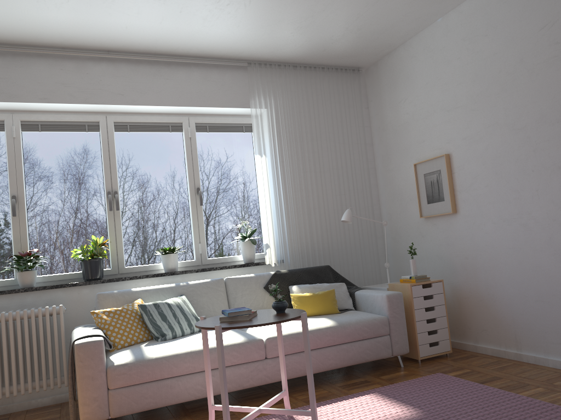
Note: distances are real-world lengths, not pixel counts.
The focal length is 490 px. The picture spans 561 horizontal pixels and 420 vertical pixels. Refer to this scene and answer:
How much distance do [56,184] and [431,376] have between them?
11.3 ft

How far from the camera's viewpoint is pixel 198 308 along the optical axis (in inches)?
156

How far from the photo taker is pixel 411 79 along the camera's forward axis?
184 inches

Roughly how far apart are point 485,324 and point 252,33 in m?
3.14

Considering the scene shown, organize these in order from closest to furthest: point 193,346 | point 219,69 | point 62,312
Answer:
point 193,346, point 62,312, point 219,69

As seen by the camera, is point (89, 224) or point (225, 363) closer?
point (225, 363)

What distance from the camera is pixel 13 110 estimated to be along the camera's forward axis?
415 centimetres

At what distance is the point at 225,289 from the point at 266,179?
117cm

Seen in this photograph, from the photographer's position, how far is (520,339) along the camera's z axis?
3.71 metres

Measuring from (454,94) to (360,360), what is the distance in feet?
7.74

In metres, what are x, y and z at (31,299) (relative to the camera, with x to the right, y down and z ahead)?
(-1.98, 0.64, 3.86)

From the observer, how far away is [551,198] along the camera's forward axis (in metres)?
3.39

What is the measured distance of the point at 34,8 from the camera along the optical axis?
3.44m

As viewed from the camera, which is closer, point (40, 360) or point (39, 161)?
point (40, 360)

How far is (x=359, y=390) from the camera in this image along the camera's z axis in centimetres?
339

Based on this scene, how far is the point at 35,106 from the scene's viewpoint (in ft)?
13.4

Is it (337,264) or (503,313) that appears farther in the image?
(337,264)

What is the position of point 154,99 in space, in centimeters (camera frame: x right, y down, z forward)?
(-114, -108, 441)

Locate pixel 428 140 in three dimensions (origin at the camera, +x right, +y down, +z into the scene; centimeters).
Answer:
(137, -73, 450)

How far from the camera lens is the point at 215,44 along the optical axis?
4.31 meters

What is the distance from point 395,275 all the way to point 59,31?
150 inches

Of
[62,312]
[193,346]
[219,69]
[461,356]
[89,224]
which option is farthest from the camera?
[219,69]

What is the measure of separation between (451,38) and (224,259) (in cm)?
285
